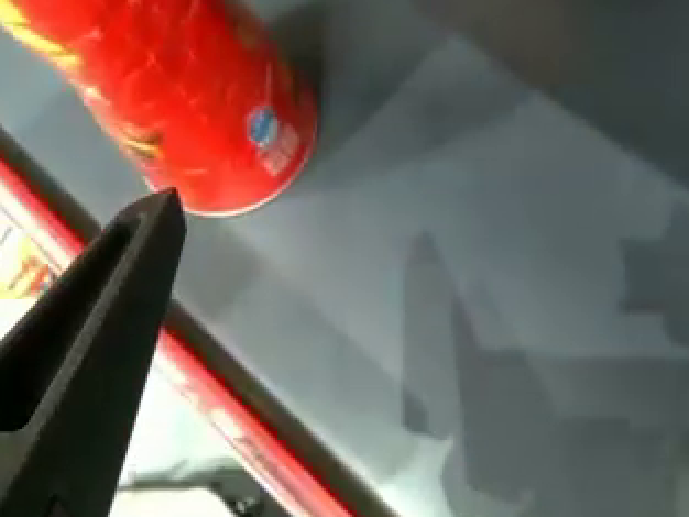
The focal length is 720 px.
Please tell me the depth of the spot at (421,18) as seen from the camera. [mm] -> 277 mm.
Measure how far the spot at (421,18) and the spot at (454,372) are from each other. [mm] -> 138 mm.
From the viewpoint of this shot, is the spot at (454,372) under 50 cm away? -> Yes.
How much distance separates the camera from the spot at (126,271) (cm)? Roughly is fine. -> 10 cm.
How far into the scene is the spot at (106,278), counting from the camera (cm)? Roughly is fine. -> 10 cm.
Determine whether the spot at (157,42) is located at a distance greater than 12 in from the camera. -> No.
